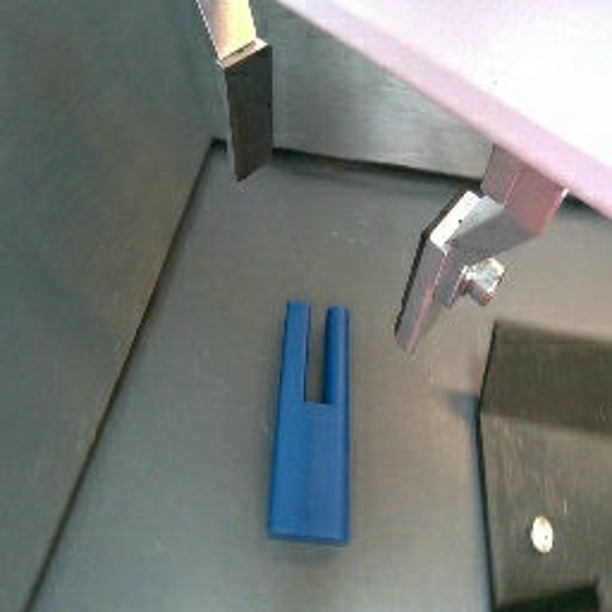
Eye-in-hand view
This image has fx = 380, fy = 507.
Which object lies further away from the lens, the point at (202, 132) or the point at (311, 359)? The point at (202, 132)
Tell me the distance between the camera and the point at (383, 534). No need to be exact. Approx. 19 centimetres
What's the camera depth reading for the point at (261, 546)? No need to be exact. Approx. 18 centimetres
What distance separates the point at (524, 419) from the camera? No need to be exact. Approx. 20 centimetres
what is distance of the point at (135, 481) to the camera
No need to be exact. Approx. 20 centimetres
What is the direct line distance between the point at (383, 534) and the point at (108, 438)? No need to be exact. Approx. 15 centimetres
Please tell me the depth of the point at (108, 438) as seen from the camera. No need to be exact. Approx. 21 centimetres
